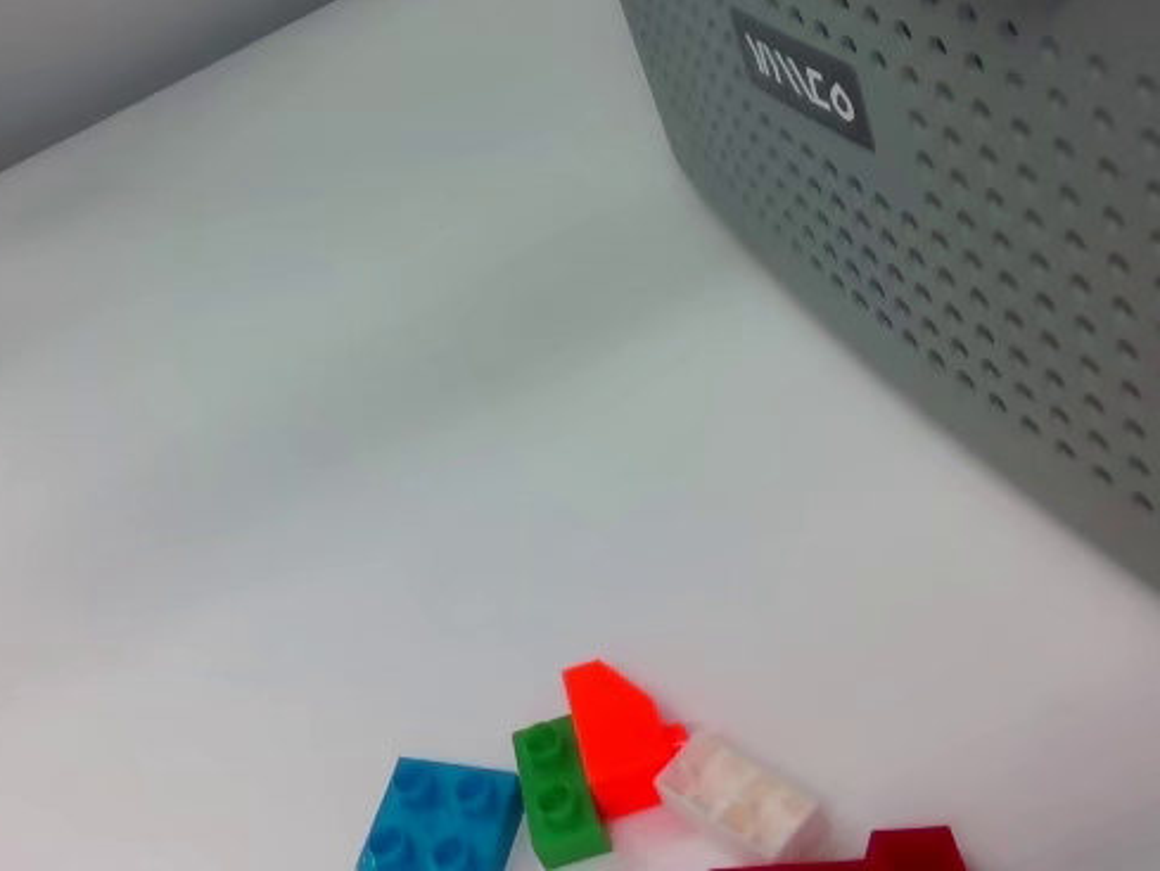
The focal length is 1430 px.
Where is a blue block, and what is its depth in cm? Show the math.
Location: (444, 817)
Edges: (378, 814), (520, 814)
Size in pixels = 520 - 378 = 142 px
True size: about 3.3 cm
Distance from the camera = focal length * true size / size in pixels = 1430 * 3.3 / 142 = 33.2 cm
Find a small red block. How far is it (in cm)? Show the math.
Location: (625, 741)
Edges: (615, 672), (648, 806)
Size in pixels = sqrt((648 - 615)^2 + (806 - 672)^2) = 138 px
True size: about 2.9 cm
Distance from the camera = focal length * true size / size in pixels = 1430 * 2.9 / 138 = 30.1 cm
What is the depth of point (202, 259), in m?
0.581
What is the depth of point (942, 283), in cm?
31.4
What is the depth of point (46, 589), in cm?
45.8
